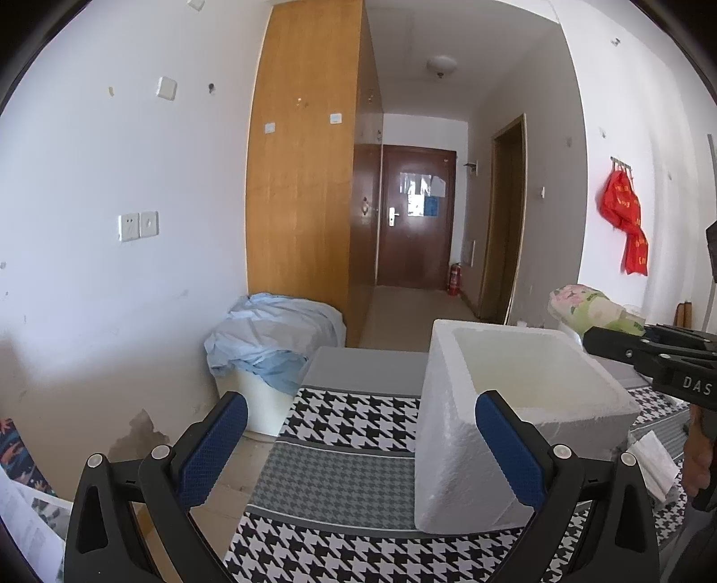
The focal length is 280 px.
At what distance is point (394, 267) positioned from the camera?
3904 mm

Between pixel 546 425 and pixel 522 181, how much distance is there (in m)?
2.385

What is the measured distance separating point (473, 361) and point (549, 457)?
0.245 meters

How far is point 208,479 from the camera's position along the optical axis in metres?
0.068

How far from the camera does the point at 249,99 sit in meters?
1.097

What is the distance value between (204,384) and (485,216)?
299.9 centimetres

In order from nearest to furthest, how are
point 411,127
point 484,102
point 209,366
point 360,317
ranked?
point 209,366, point 360,317, point 484,102, point 411,127

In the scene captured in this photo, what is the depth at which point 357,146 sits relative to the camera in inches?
51.42

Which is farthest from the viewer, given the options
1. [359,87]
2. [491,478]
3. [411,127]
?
[411,127]

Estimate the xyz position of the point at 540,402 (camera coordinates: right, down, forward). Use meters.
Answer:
(0.229, 0.115, 0.283)

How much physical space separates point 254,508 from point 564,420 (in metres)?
0.294

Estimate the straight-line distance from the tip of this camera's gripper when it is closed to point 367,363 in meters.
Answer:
0.403

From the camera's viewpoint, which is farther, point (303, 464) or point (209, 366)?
point (209, 366)

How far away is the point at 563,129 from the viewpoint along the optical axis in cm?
106.9

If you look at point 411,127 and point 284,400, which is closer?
point 284,400

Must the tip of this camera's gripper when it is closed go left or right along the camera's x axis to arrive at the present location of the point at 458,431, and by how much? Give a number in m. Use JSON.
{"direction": "right", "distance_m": 0.060}

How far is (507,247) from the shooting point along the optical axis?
247.9 cm

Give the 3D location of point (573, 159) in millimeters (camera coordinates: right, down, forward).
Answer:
(1246, -892, 1061)

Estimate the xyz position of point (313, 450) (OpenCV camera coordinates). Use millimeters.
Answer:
(-60, 175, 314)

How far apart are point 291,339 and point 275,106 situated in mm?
1243

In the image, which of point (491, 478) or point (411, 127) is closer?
point (491, 478)

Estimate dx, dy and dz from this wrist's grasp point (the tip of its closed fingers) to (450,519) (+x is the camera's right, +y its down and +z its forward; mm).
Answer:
(80, 150, 54)

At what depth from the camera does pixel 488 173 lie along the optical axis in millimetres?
2534

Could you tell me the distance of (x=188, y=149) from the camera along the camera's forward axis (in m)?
0.804

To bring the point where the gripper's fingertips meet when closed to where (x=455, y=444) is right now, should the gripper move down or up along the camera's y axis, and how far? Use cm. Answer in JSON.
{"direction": "down", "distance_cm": 4.9}

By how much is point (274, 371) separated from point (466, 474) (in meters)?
1.003

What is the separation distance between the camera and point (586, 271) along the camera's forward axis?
1.143 meters
